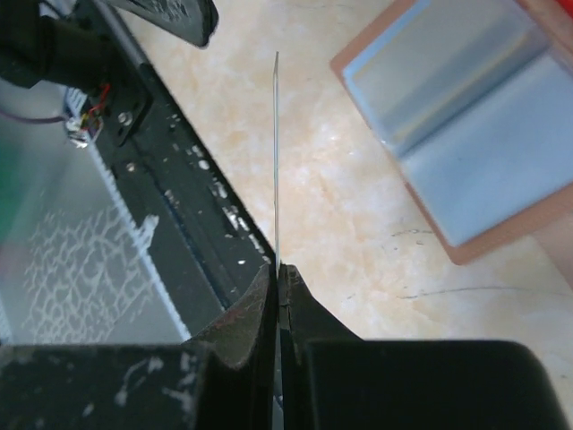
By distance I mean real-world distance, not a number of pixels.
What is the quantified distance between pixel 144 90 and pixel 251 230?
0.192 meters

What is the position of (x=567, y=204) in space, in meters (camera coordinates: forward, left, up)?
(0.189, -0.139, 0.005)

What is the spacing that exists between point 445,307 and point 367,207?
0.258 feet

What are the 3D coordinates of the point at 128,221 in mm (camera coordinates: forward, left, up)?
(408, 166, -7)

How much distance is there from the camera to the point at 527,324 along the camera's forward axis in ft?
0.669

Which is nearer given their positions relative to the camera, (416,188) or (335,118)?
(416,188)

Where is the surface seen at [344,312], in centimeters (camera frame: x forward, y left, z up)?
(26.9, -4.0, -6.8)

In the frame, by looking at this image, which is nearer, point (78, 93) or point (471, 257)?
point (471, 257)

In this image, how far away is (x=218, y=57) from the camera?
33.8 cm

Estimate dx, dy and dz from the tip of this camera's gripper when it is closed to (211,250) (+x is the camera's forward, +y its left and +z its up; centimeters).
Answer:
(19.2, 6.3, -1.0)

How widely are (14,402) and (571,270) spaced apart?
23.2 cm

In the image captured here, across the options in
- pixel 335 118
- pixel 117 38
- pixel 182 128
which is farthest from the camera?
pixel 117 38

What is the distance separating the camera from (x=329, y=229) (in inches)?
10.83

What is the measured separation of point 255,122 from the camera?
0.314 m

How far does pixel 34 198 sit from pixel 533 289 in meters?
0.591

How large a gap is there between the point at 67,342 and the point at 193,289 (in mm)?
250

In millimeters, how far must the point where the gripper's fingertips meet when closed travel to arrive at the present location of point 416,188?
118

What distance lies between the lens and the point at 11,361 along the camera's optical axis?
0.108 feet

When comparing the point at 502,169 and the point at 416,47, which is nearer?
the point at 502,169

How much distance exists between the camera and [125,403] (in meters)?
0.031

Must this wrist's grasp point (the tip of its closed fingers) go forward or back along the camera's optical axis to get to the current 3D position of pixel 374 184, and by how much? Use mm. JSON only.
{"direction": "forward", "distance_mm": 106}

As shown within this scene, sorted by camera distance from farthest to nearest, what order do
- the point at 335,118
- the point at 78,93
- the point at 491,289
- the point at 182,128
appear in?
the point at 78,93 → the point at 182,128 → the point at 335,118 → the point at 491,289

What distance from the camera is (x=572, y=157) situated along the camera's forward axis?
18.2 cm

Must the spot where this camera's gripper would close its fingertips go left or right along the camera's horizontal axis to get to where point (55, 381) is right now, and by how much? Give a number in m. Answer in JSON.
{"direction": "left", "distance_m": 0.017}

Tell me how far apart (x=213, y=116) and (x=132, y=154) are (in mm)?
117

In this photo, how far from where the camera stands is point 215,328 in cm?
8.5

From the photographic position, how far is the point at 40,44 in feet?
1.169
